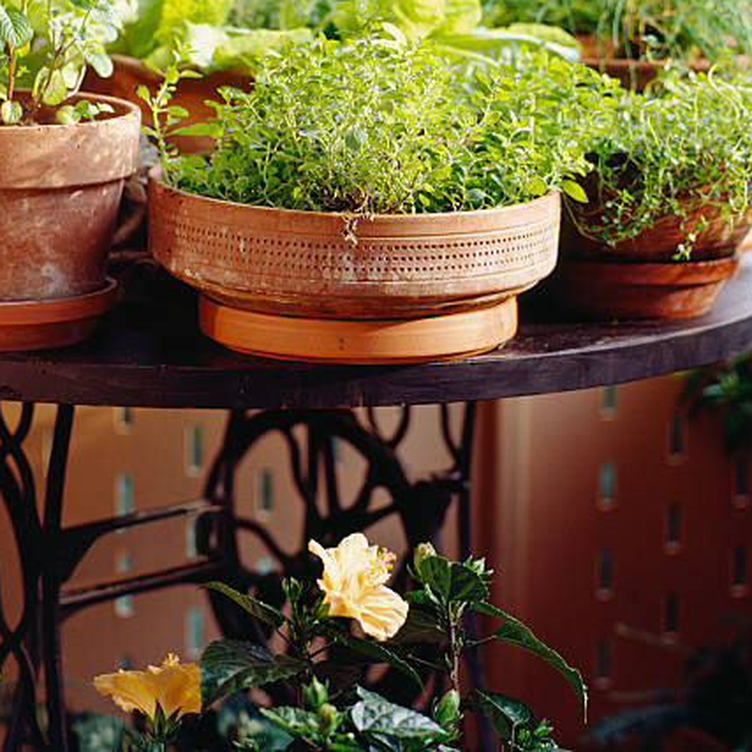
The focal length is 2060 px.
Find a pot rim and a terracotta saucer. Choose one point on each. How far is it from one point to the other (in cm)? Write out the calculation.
Pot rim: at (367, 217), depth ≈ 134.1 cm
Terracotta saucer: at (360, 335), depth ≈ 138.0 cm
Gap in the image plane ≈ 7.9 cm
Depth gap = 138.0 − 134.1 = 3.9 cm
Total distance = √(gap in the image plane² + depth gap²) = √(7.9² + 3.9²) = 8.8 cm
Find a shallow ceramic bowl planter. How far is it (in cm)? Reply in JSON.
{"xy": [353, 277], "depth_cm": 134.9}
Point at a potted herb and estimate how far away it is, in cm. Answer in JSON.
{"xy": [18, 124], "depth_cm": 144.4}
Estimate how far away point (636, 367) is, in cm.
147.5
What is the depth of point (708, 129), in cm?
148.8
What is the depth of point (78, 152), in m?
1.40
